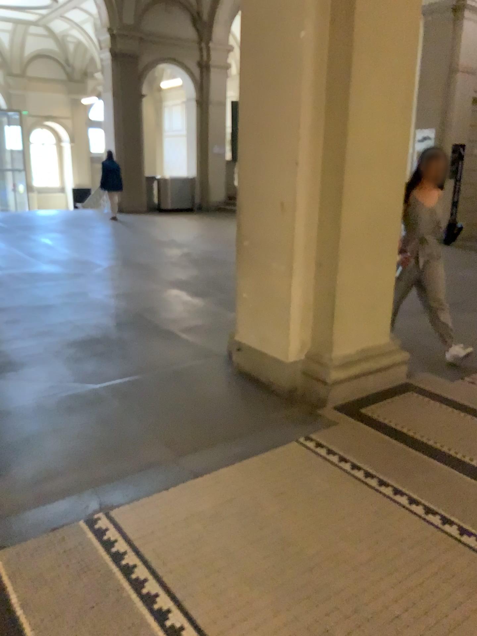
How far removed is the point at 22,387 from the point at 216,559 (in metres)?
2.00

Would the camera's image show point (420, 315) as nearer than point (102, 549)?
No

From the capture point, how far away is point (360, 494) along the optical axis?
2.31m

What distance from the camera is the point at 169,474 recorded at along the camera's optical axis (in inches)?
96.1

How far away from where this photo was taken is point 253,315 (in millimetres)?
3514

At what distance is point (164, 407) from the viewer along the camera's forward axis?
3.14 m

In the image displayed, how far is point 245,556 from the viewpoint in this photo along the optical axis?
192cm

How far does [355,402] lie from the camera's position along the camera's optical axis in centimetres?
322

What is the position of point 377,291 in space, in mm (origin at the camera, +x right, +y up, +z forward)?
(860, 158, 3324)

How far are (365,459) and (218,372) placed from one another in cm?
139

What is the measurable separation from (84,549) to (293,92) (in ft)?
8.03

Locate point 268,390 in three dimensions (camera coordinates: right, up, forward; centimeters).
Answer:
(19, -48, 343)

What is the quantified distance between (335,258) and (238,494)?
4.96 ft

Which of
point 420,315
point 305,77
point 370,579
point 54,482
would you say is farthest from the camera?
point 420,315

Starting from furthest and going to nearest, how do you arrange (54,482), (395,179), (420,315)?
(420,315) > (395,179) > (54,482)

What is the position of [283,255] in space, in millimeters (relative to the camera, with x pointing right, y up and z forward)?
(260, 358, 3170)

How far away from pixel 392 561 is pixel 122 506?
1075mm

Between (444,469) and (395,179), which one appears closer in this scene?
(444,469)

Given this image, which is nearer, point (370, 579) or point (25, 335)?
point (370, 579)

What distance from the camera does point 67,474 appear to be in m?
2.43

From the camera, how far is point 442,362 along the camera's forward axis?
387 cm

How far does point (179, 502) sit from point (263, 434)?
28.7 inches

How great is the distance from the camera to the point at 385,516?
7.09 feet
